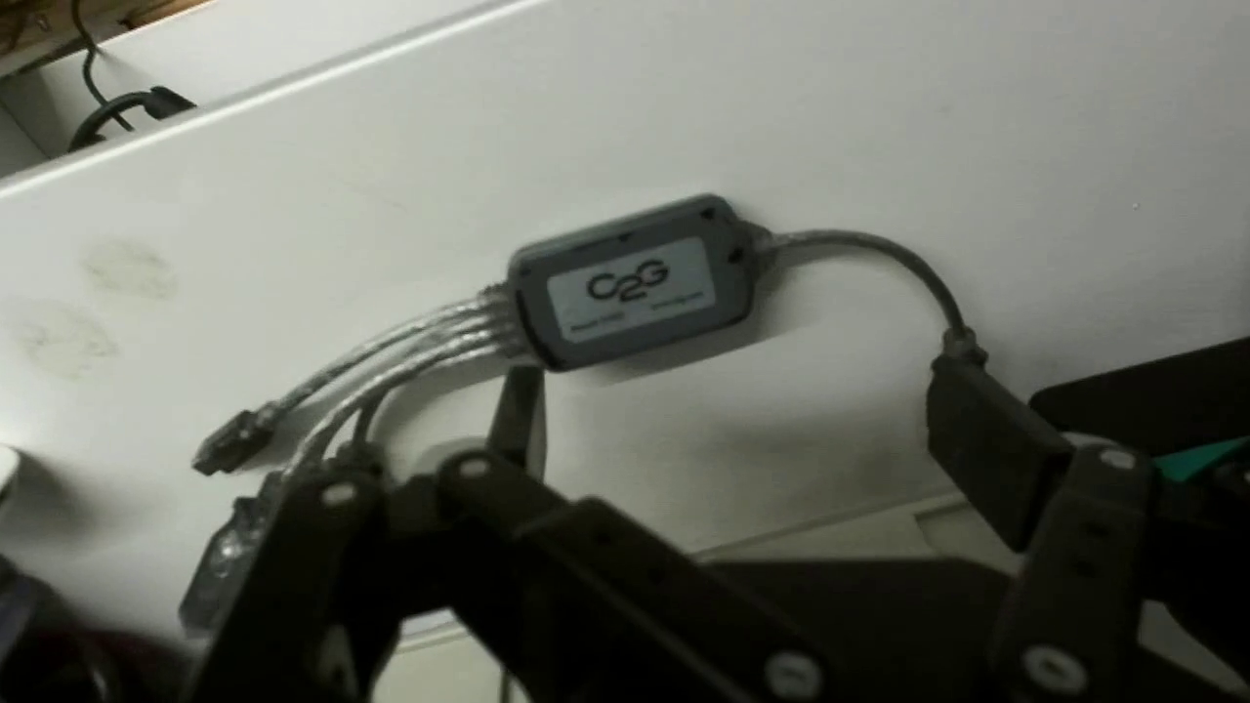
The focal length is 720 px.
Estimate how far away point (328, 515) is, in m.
0.100
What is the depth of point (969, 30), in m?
0.152
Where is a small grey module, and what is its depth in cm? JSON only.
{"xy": [648, 286], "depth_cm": 16.9}
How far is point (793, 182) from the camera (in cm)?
16.9
